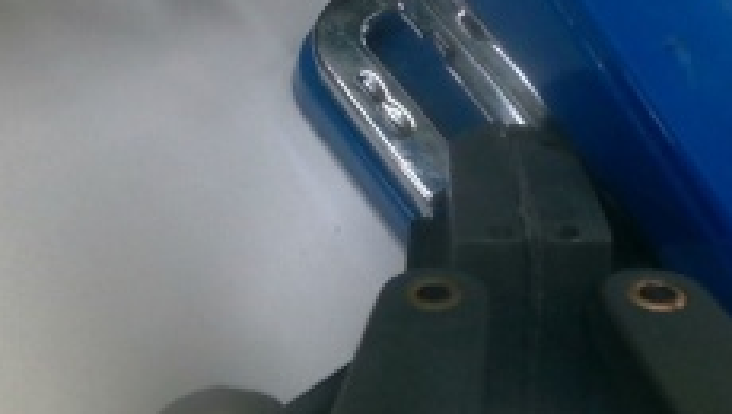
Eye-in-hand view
depth of pixel (517, 195)
[A] 0.032 m [B] 0.050 m [C] 0.077 m [D] 0.119 m
Answer:
C
What's the camera depth reading for pixel (233, 211)?
[A] 0.073 m [B] 0.379 m [C] 0.219 m [D] 0.127 m
Answer:
D
Work out how far the metal base plate near (386, 71) is from pixel (243, 224).
[A] 0.022 m [B] 0.063 m [C] 0.107 m [D] 0.037 m
Answer:
D
